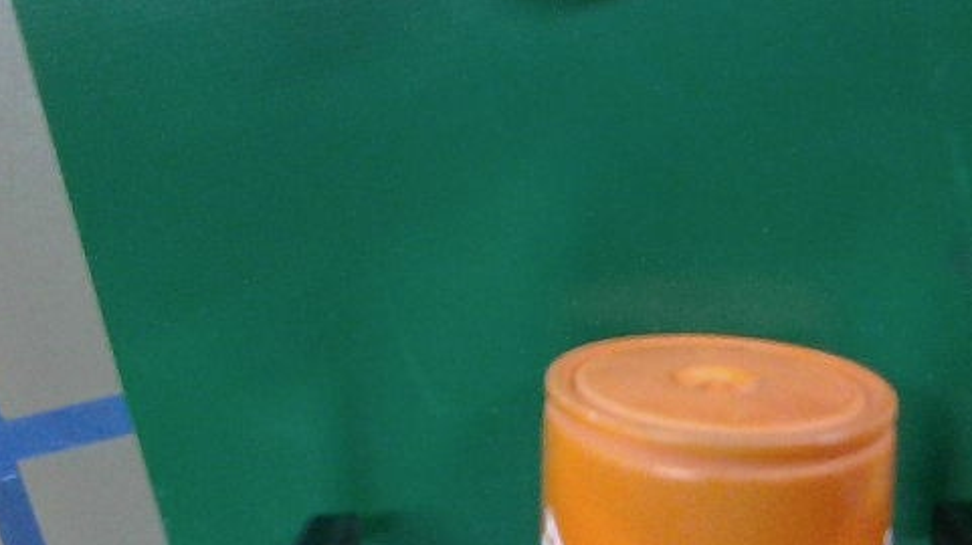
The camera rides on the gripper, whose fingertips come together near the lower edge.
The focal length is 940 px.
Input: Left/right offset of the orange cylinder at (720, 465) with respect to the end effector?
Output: Something like 0.5 cm to the right.
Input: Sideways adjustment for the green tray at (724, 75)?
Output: Estimate: 1.1 cm to the right.
